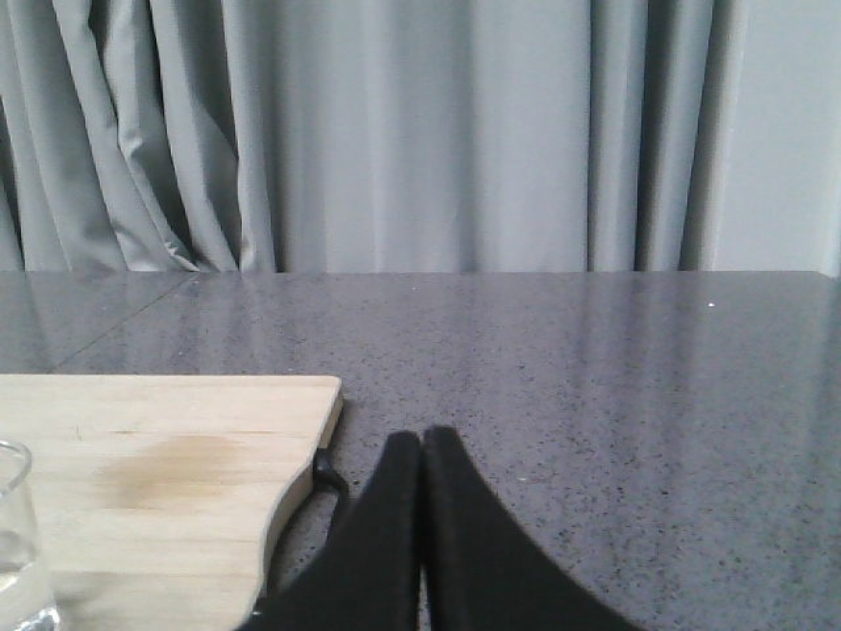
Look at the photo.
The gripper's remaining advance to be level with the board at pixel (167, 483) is 144 millimeters.
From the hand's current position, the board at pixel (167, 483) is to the left.
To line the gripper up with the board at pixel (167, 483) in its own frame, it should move 113 millimeters left and 105 millimeters down.
